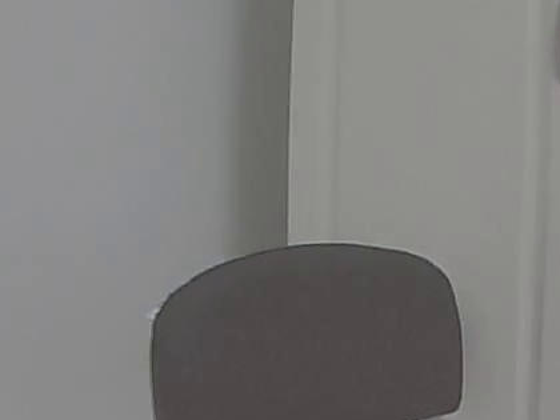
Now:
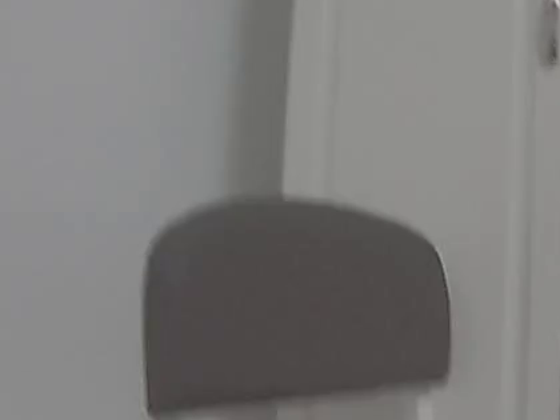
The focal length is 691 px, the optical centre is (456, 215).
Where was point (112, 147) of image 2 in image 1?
[110, 165]
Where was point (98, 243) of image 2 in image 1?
[101, 266]
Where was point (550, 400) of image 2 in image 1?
out of view
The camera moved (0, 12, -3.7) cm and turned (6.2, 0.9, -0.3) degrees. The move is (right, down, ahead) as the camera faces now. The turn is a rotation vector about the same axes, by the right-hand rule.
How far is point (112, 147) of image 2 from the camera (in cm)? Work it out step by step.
Match in image 1: (110, 165)
Lens distortion: too large to triangulate
Depth ≈ 91.0 cm
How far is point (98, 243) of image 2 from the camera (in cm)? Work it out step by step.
Match in image 1: (101, 266)
Lens distortion: too large to triangulate
Depth ≈ 88.3 cm
